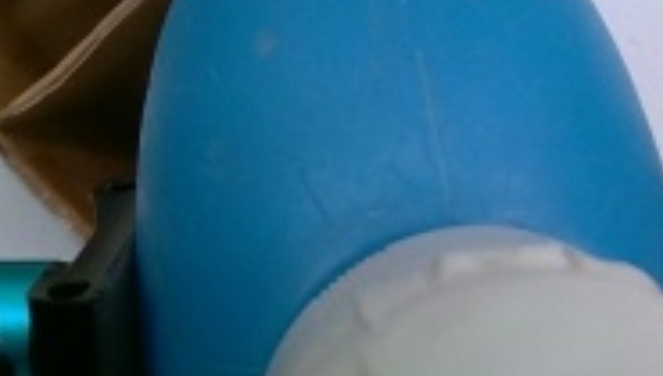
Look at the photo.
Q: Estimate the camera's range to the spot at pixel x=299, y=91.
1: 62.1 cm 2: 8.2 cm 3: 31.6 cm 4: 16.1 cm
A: 2
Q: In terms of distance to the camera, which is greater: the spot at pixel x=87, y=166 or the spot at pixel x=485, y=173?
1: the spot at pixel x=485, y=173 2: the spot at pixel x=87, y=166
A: 2
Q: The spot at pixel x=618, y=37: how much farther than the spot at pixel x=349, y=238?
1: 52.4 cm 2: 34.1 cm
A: 2
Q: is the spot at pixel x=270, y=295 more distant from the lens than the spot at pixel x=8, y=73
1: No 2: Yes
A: 1
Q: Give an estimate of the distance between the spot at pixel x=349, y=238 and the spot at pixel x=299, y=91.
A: 1.7 cm
